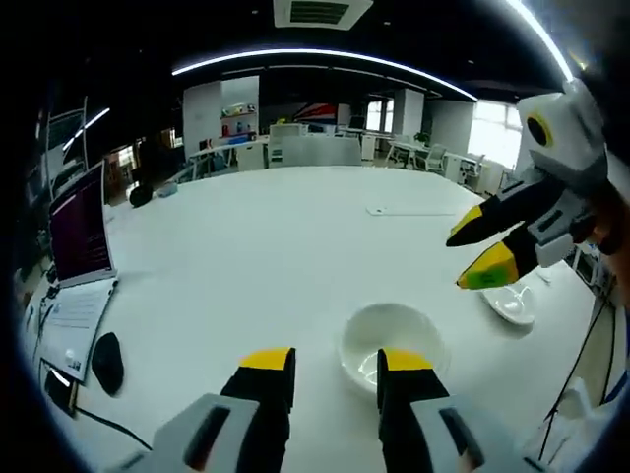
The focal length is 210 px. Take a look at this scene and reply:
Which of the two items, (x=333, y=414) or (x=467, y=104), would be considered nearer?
(x=333, y=414)

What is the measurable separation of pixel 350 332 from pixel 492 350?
227 mm

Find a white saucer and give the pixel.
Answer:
[511, 304]

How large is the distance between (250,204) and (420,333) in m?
0.550

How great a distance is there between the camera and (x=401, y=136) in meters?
4.194

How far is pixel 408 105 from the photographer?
4628mm

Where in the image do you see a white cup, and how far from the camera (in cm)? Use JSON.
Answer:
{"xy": [393, 337], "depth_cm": 19.7}

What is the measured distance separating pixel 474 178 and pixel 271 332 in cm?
516.0

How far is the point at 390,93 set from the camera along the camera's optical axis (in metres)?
4.889

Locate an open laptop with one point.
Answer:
(78, 236)

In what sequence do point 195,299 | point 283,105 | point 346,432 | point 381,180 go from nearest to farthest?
point 346,432 < point 195,299 < point 381,180 < point 283,105

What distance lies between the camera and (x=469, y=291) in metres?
0.311

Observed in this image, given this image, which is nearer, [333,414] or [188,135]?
[333,414]

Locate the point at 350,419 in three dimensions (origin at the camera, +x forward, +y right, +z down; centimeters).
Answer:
(16.0, 2.0, 16.3)

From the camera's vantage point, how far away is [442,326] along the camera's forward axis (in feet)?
0.834

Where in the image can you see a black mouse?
(106, 360)

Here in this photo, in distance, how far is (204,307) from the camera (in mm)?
261

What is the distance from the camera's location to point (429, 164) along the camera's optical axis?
3.293m

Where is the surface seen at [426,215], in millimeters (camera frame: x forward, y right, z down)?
(559, 283, -119)

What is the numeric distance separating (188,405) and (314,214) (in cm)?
47.3

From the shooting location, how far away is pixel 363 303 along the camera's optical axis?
11.43 inches

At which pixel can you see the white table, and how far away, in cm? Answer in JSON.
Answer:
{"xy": [257, 246], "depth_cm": 39.1}
